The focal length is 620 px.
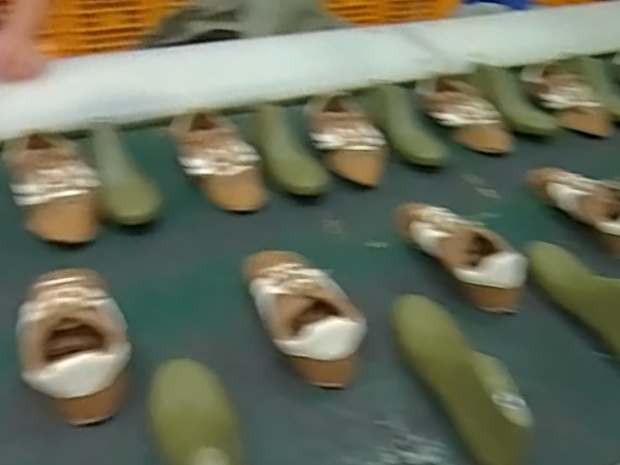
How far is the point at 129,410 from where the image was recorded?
63.7 centimetres

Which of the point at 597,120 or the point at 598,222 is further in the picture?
the point at 597,120

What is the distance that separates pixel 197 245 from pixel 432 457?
426 millimetres

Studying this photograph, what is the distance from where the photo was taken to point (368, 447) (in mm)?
618

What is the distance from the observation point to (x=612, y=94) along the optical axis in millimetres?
1208

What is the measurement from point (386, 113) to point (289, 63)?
1.055 feet

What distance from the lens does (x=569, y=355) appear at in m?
0.73

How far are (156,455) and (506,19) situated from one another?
151.5cm

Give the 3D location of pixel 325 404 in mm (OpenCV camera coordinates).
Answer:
(16, 181, 655)

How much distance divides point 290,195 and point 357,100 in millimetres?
260

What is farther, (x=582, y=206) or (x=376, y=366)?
(x=582, y=206)

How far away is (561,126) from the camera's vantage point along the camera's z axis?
1.15m

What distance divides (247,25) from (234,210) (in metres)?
0.71

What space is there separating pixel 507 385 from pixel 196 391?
11.79 inches

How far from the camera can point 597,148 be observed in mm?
1161

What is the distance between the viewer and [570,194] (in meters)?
0.91

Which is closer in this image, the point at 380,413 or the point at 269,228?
the point at 380,413

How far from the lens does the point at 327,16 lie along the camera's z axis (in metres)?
1.48

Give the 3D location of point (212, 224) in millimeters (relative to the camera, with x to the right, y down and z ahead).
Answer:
(-139, -12, 900)

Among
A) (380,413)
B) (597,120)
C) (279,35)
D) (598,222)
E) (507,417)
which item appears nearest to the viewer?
(507,417)

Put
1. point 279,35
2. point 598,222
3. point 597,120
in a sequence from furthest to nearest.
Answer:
point 279,35
point 597,120
point 598,222

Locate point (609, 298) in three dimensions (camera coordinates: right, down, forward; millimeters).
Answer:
(352, 78, 715)

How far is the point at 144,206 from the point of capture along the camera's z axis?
896 mm
